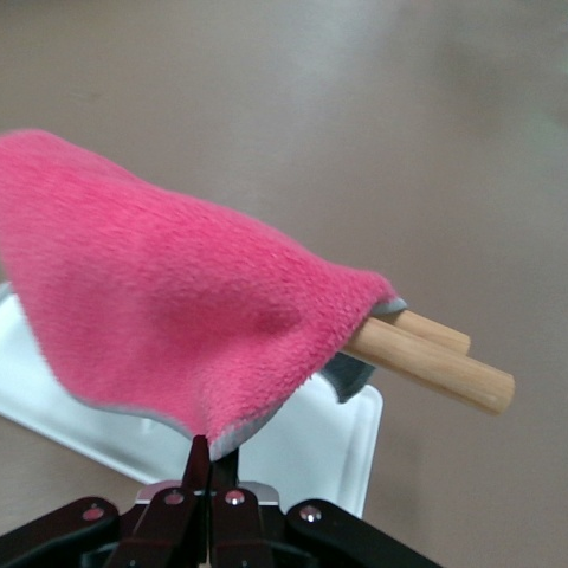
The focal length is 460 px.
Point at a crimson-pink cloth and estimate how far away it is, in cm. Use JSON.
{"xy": [175, 310], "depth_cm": 14.0}
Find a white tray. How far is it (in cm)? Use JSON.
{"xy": [315, 450], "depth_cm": 25.3}
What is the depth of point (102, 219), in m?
0.14
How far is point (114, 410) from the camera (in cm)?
15.6
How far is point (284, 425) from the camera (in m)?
0.26
